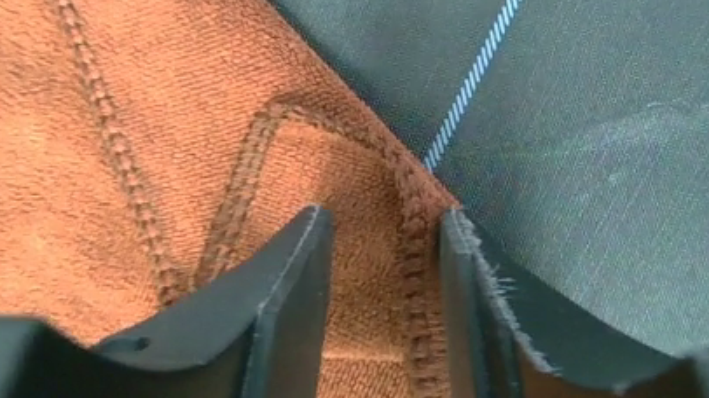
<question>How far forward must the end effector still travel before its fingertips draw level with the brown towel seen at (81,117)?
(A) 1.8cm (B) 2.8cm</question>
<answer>(B) 2.8cm</answer>
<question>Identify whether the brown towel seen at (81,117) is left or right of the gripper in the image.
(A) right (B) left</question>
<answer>(B) left</answer>
